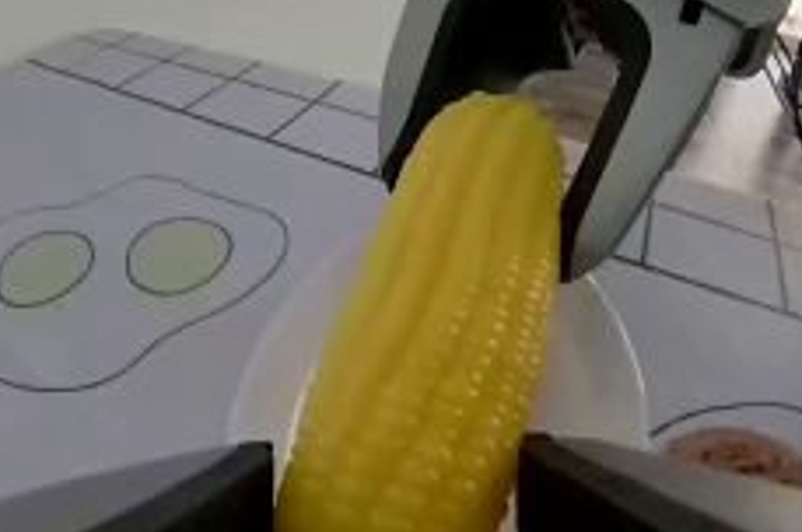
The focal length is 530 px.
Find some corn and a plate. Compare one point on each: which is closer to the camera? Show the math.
Corn: pixel (422, 400), depth ≈ 9.4 cm
Plate: pixel (593, 407), depth ≈ 15.8 cm
Compare the depths: 9.4 < 15.8
Closer to the camera: corn
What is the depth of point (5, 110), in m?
0.310
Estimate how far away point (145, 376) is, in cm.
16.9
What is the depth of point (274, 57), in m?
0.686
